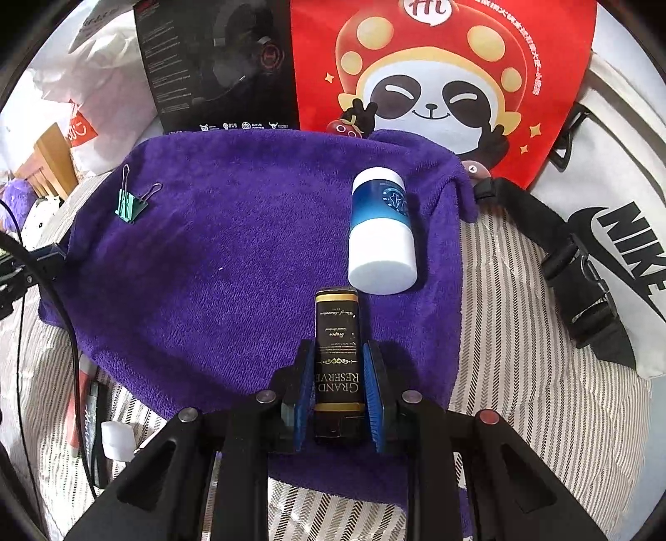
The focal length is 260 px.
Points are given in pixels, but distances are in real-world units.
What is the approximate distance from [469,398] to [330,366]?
0.266 ft

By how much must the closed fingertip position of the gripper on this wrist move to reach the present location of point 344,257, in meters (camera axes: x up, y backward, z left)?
(0.052, -0.027, -0.003)

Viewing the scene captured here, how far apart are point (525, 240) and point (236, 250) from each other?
232mm

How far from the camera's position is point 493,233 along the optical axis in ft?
0.593

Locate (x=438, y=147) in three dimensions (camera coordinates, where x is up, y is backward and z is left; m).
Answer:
(0.098, -0.157, -0.073)

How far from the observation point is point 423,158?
160 millimetres

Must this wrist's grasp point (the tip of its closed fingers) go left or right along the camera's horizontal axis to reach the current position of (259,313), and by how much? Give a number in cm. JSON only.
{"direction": "left", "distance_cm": 4.5}

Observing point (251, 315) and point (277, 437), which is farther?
point (251, 315)

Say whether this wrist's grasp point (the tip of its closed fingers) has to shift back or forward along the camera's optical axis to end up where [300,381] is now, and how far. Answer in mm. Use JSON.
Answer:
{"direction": "back", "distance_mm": 44}

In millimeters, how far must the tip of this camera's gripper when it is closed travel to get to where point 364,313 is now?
25

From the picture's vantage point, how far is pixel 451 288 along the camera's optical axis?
0.371ft

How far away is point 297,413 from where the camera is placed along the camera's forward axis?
2.81 inches

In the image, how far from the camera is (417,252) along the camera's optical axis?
6.12 inches

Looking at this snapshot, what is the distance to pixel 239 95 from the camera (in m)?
0.195

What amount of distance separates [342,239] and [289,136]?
0.102m

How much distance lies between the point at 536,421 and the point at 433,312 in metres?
0.107

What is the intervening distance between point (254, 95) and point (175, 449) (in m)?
0.278

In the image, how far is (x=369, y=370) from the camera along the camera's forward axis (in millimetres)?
97

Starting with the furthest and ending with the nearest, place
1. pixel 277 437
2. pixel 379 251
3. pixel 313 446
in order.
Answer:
pixel 379 251 > pixel 313 446 > pixel 277 437

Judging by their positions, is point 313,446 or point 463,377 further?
point 463,377

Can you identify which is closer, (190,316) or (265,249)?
(190,316)

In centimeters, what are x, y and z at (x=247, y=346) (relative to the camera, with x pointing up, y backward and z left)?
(-3.4, -12.8, 4.9)

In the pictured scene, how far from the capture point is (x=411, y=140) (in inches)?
6.46

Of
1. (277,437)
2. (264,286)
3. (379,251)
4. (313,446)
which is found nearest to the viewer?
(277,437)

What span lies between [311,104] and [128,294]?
21.3cm

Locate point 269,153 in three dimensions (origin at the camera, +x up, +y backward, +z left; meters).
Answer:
(0.109, -0.191, 0.058)

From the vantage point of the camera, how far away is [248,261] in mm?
154
